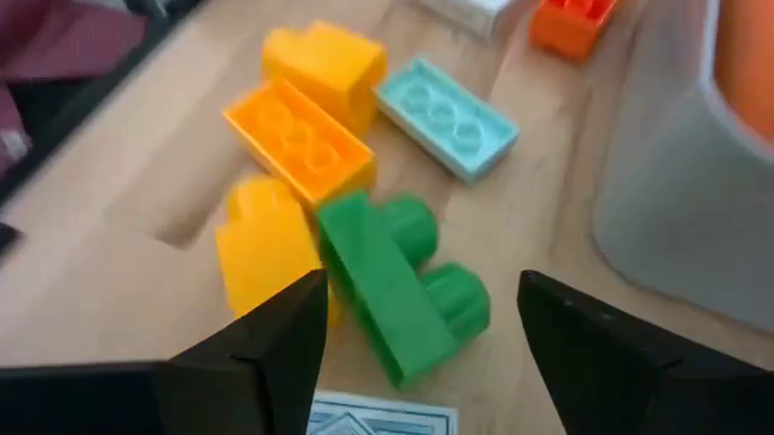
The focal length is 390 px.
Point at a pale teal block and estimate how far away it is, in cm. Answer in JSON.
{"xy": [445, 115], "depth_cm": 17.5}
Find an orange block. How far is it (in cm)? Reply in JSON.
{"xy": [296, 139], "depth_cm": 15.8}
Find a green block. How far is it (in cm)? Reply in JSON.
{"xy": [405, 290], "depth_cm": 12.0}
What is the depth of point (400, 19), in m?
0.22
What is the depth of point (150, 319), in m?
0.15
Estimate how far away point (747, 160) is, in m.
0.08
